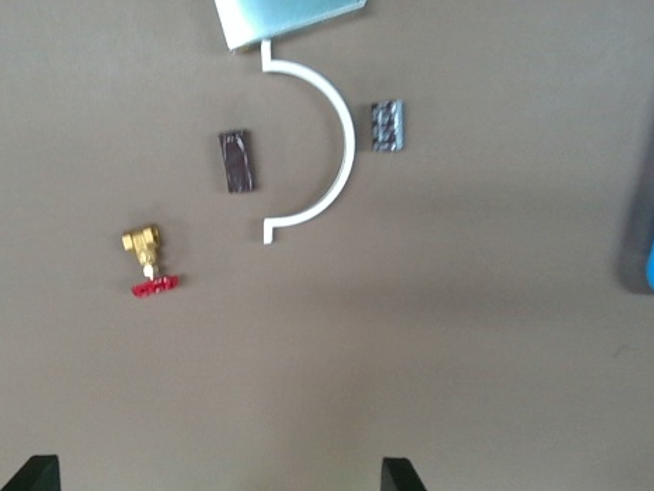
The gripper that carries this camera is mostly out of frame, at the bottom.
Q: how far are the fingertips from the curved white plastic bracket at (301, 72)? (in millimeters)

448 mm

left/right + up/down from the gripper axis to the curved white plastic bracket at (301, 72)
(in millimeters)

right 55 mm, up 232 mm

